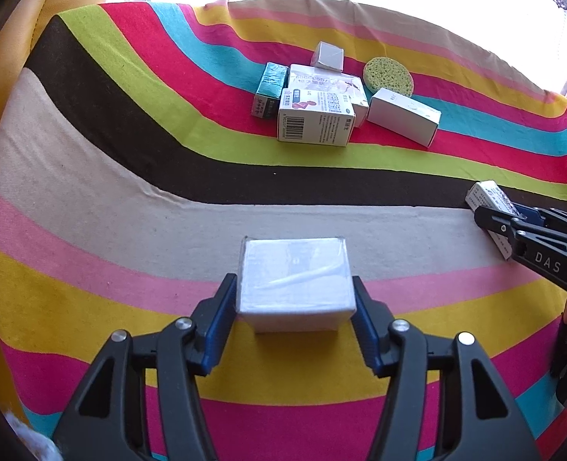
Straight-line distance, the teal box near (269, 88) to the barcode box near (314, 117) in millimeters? roughly 68 mm
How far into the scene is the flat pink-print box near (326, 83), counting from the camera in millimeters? roughly 232 mm
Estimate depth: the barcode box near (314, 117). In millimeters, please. roughly 196 mm
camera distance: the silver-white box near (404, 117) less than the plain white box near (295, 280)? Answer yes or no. no
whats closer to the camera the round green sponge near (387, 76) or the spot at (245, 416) the spot at (245, 416)
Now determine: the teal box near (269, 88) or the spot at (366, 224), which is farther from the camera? the teal box near (269, 88)
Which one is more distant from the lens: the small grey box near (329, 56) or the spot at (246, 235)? the small grey box near (329, 56)
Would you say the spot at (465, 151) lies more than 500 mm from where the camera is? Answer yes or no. no
